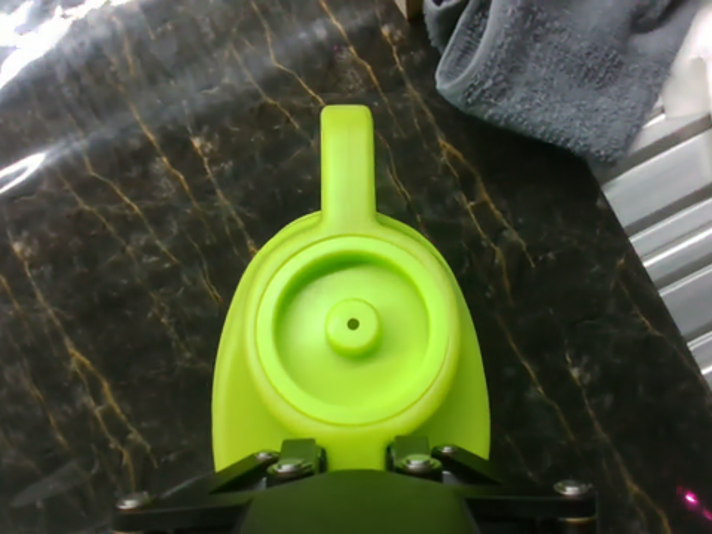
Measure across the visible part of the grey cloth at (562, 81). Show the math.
Real span ≈ 14.0 cm
Opposite edges: (437, 81), (663, 81)
Span in the image = 663 − 437 = 226 px
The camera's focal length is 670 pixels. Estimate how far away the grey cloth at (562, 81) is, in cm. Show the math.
Depth = focal length × real span / span in the image = 670 × 14.0 / 226 = 41.5 cm
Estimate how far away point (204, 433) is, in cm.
46.6
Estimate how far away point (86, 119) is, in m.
0.458
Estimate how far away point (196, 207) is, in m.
0.456
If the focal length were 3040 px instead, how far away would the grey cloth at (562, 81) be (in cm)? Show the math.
Depth = focal length × real span / span in the image = 3040 × 14.0 / 226 = 188.3 cm
